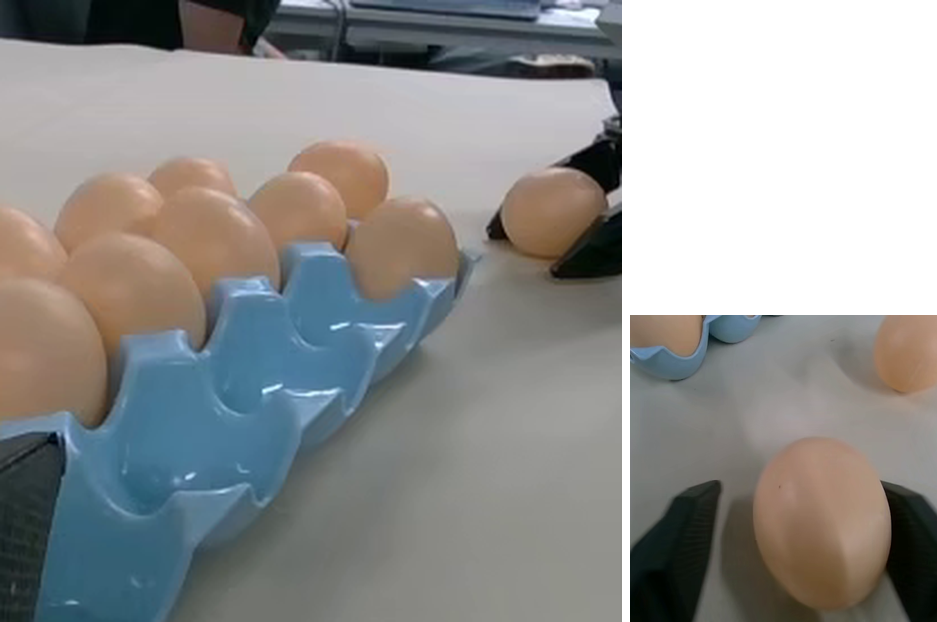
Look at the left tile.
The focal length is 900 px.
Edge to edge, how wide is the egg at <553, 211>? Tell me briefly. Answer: Roughly 4.2 centimeters.
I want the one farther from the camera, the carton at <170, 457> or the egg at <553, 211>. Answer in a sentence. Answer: The egg is the farther one.
